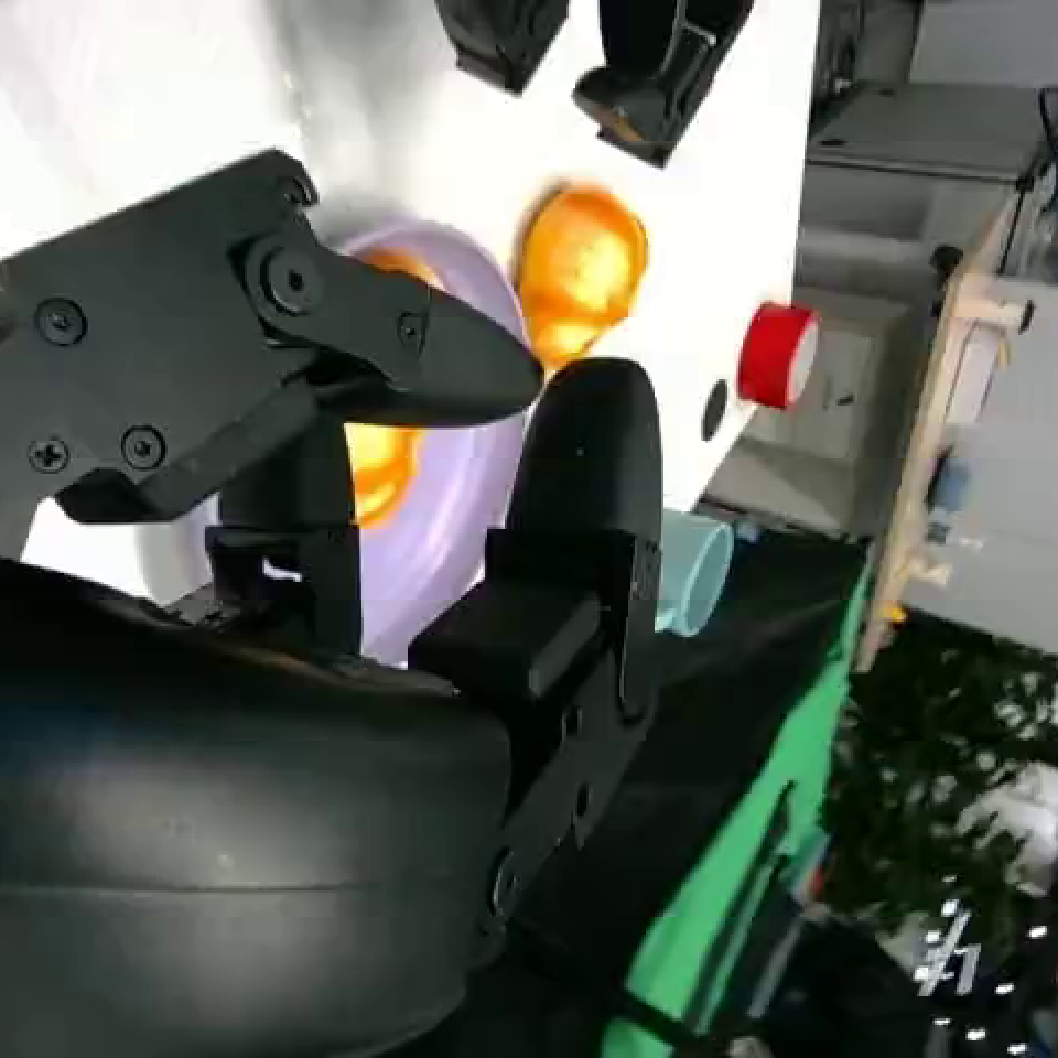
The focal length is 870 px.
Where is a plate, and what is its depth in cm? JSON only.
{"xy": [444, 472], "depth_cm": 41.2}
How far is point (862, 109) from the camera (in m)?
2.436
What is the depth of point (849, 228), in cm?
219.6
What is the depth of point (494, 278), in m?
0.371
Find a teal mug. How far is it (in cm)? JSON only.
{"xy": [688, 578], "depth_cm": 51.8}
